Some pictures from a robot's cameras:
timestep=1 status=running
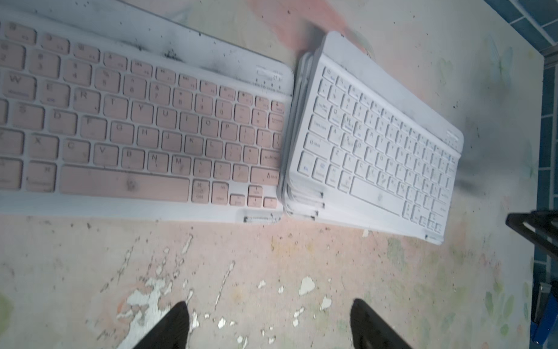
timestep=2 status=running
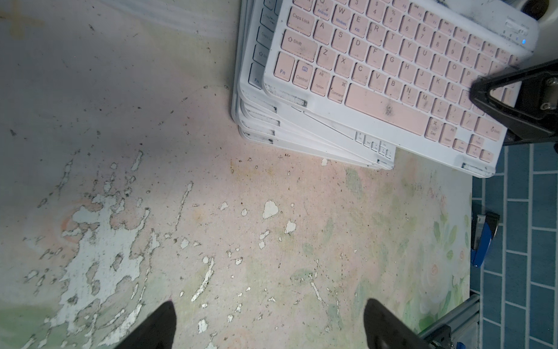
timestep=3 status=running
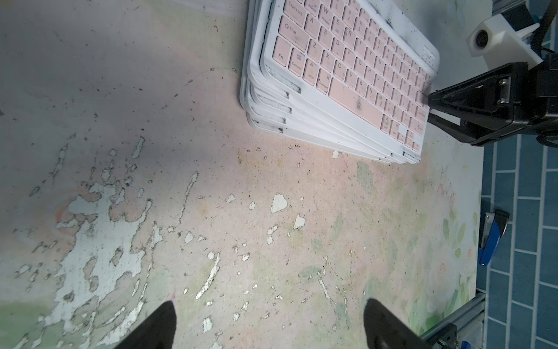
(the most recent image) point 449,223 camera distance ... 440 mm
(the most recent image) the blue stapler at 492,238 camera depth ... 545 mm
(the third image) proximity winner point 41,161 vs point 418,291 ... point 41,161
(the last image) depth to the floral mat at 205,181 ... 174 mm
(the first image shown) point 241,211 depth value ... 184 mm
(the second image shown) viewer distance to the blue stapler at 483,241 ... 558 mm
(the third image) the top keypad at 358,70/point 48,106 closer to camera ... point 48,106
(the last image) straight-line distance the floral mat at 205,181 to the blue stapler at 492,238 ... 735 mm
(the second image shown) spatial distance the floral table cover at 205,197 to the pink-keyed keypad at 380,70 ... 188 mm
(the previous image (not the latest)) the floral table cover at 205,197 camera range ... 189 mm
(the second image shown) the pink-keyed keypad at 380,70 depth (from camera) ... 184 mm
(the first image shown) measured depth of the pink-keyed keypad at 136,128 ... 153 mm
